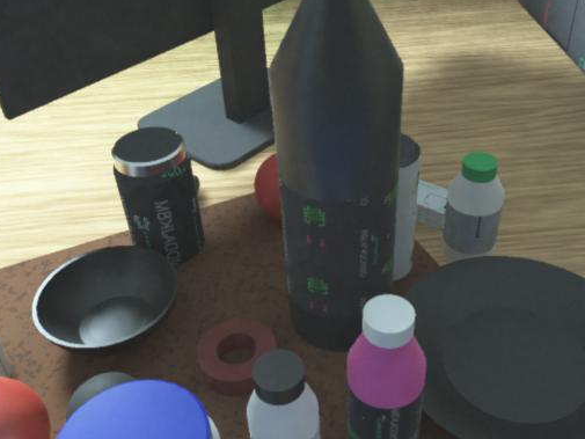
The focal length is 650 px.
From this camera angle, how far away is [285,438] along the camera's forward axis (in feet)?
1.252

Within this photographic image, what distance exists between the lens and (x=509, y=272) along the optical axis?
57.0 cm

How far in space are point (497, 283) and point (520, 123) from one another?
12.08 inches

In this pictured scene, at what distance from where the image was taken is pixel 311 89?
39.3 centimetres

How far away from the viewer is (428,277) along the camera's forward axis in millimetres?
563

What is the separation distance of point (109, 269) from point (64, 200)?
0.164 m

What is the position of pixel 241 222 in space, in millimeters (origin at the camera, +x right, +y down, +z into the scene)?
(-51, 4, 675)

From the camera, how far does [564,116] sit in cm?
80.4

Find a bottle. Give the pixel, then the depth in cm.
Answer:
(473, 209), 56.4 cm

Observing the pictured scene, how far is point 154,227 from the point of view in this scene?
59.1 cm

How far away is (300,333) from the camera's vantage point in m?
0.547

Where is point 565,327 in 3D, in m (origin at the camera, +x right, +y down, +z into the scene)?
(0.228, 0.090, 0.535)

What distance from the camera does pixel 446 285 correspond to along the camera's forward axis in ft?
1.848
